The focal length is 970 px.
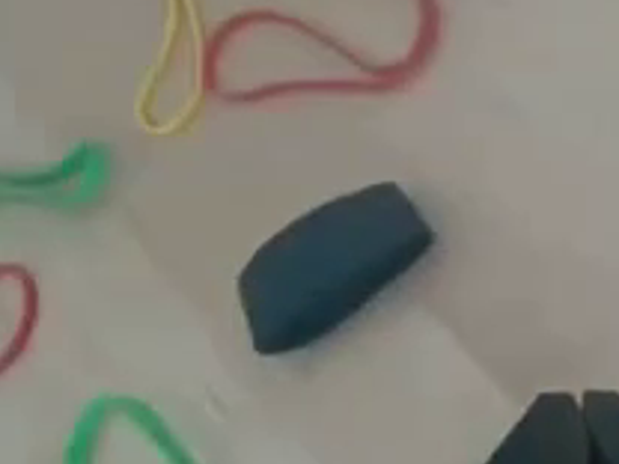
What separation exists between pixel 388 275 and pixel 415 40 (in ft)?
0.221

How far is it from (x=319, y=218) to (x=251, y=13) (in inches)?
3.46

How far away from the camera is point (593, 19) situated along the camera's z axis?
0.776ft

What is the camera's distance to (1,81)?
0.356m

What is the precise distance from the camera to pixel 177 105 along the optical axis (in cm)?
30.7

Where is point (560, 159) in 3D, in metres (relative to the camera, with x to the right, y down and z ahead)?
(0.062, -0.018, 0.231)

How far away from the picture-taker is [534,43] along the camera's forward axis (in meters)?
0.244

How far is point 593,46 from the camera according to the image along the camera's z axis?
23.4cm

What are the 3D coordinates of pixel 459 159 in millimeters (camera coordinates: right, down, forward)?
(39, -19, 247)

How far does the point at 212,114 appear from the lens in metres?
0.298

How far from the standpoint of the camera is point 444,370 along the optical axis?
0.762 ft

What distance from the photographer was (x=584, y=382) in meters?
0.212

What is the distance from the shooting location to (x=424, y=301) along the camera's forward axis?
0.790 feet

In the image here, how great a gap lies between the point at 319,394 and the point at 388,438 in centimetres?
2.4

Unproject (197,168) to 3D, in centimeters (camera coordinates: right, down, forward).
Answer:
(-3.1, -1.8, 29.6)

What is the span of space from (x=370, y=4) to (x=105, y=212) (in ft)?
0.339
